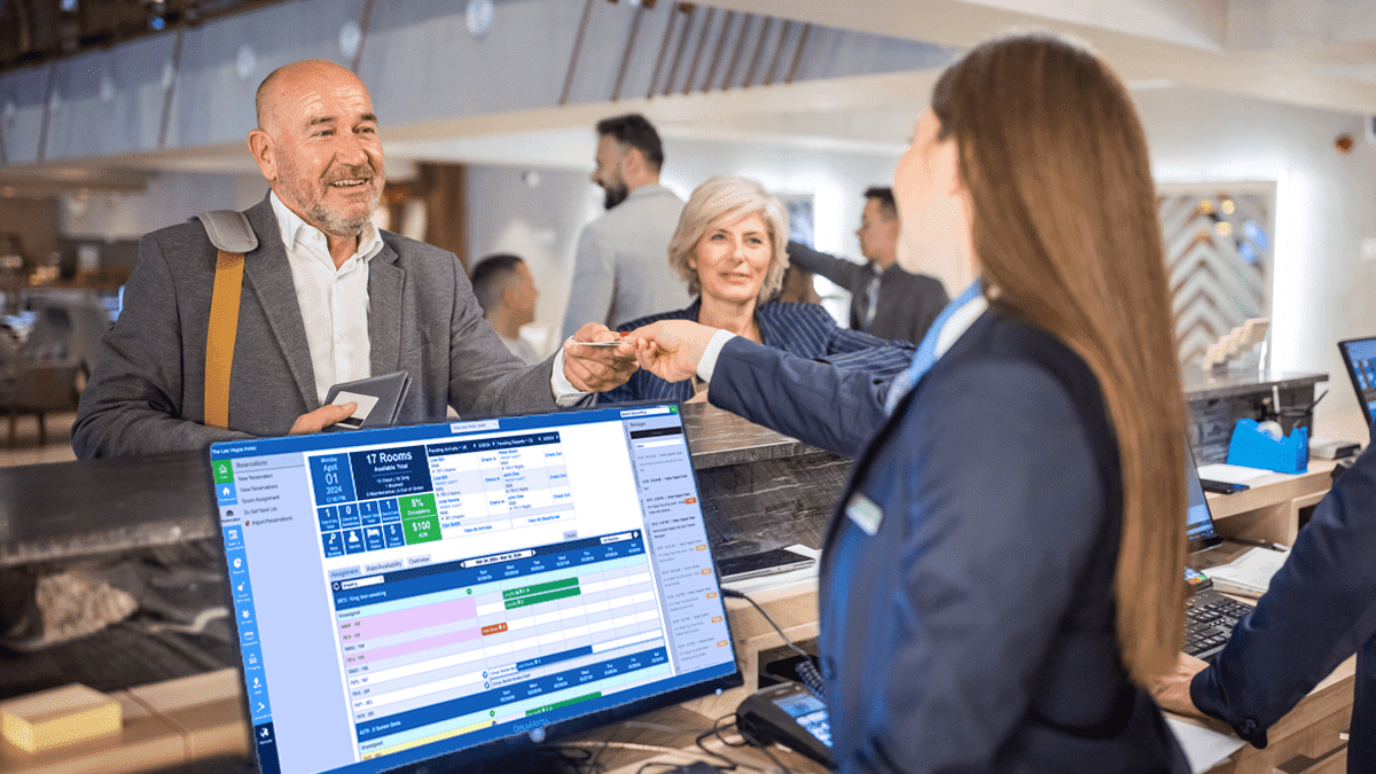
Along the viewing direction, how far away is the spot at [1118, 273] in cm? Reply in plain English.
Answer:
The depth of the spot at [1118, 273] is 129 cm.
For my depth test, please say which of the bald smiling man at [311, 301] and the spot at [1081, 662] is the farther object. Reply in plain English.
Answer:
Comparing the bald smiling man at [311, 301] with the spot at [1081, 662], the object at greater depth is the bald smiling man at [311, 301].
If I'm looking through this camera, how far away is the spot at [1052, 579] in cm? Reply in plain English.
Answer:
The spot at [1052, 579] is at a depth of 125 cm.
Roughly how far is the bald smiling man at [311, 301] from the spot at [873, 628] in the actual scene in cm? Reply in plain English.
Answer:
From the bald smiling man at [311, 301] to the spot at [873, 628] it is 112 cm.
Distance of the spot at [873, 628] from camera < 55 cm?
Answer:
no
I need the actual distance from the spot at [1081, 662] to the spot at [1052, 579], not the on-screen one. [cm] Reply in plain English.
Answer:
The 3D distance between the spot at [1081, 662] and the spot at [1052, 579] comes to 10 cm.
